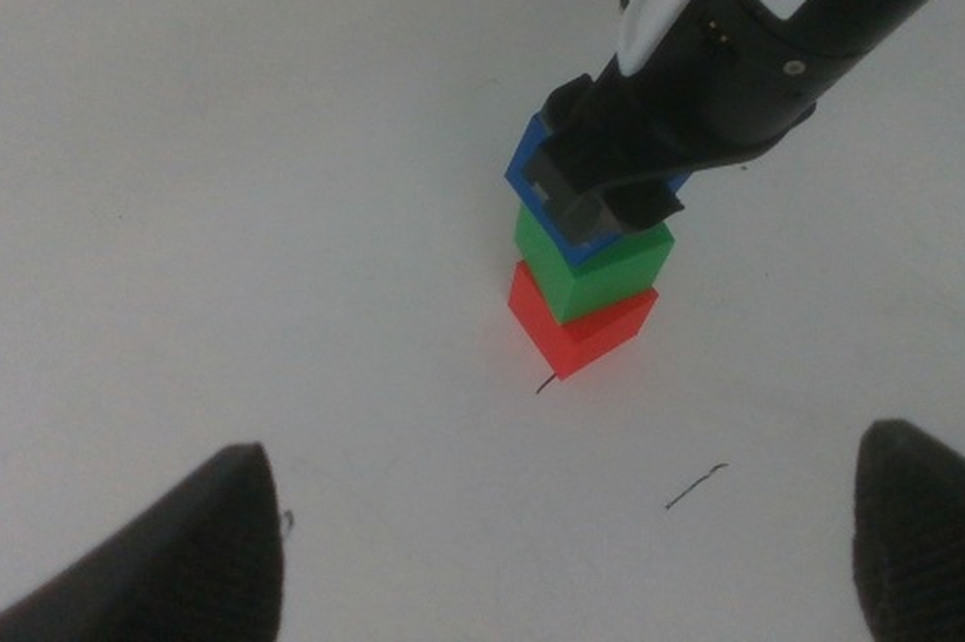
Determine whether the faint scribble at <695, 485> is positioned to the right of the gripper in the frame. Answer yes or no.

yes

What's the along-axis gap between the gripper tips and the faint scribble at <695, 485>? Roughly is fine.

29 centimetres

